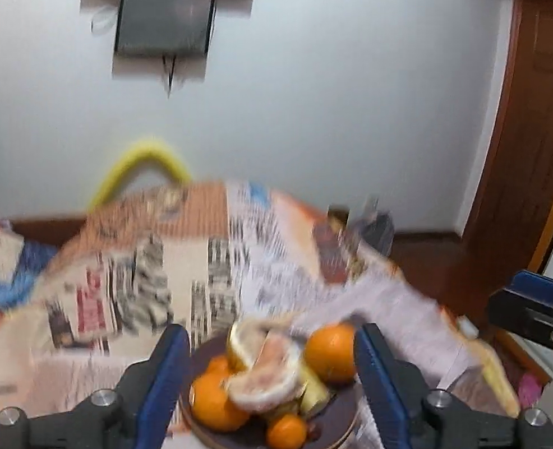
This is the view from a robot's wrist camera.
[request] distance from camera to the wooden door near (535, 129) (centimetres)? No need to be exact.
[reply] The z-distance from the camera to the wooden door near (535, 129) is 165 centimetres.
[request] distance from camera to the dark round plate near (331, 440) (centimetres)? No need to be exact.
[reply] The z-distance from the camera to the dark round plate near (331, 440) is 29 centimetres.
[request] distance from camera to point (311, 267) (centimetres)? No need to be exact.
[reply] The z-distance from the camera to point (311, 267) is 64 centimetres.
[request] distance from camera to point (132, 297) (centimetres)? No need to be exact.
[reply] The z-distance from the camera to point (132, 297) is 48 centimetres.
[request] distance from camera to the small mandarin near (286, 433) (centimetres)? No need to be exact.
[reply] The z-distance from the camera to the small mandarin near (286, 433) is 27 centimetres.
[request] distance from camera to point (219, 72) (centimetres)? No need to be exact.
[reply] The z-distance from the camera to point (219, 72) is 143 centimetres.
